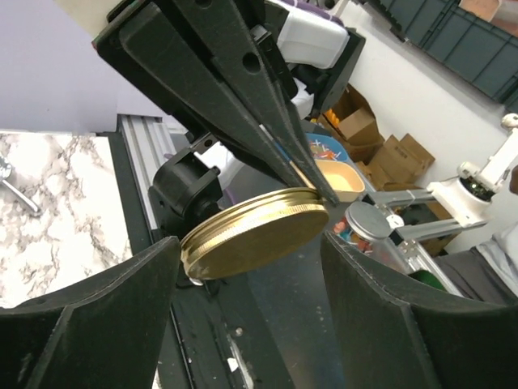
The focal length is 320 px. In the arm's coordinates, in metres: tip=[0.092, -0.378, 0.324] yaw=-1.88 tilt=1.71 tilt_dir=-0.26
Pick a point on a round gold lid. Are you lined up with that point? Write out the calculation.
Round gold lid: pixel (254, 232)
Where the gripper would land, going straight down: (247, 238)
Gap right in the image ≈ 0.001 m
Gap up in the image ≈ -0.005 m
Image right, in the arm's axes = (cos(yaw), sin(yaw)) = (cos(-1.88), sin(-1.88)) = (-0.304, -0.953)
Image up, in the arm's axes = (-sin(yaw), cos(yaw)) = (0.953, -0.304)
Move = gap right × image right + gap up × image up = 0.001 × (-0.304, -0.953) + (-0.005) × (0.953, -0.304) = (-0.005, 0.001) m
Goal = tip + move = (0.092, -0.378) + (-0.005, 0.001) = (0.087, -0.377) m
Distance to move = √((-0.005)² + 0.001²) = 0.005 m
Lined up (within 0.02 m)? 0.005 < 0.02, so yes
